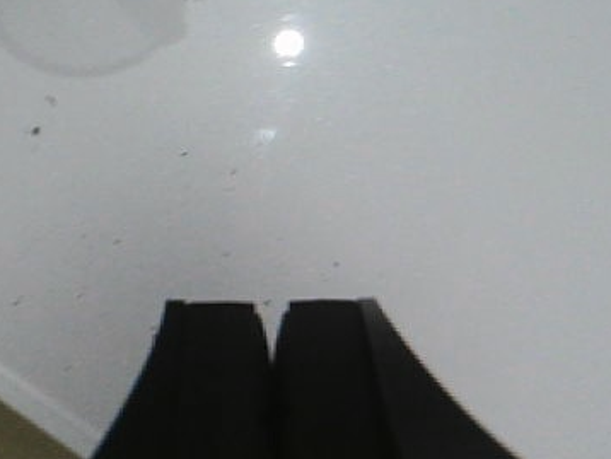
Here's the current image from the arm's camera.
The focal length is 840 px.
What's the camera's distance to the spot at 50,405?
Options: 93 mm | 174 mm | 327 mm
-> 327 mm
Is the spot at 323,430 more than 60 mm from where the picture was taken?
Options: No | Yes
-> Yes
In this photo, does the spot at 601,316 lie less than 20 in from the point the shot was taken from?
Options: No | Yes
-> Yes
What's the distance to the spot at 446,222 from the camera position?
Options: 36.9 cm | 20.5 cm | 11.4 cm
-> 36.9 cm
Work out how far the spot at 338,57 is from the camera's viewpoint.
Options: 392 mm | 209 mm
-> 392 mm
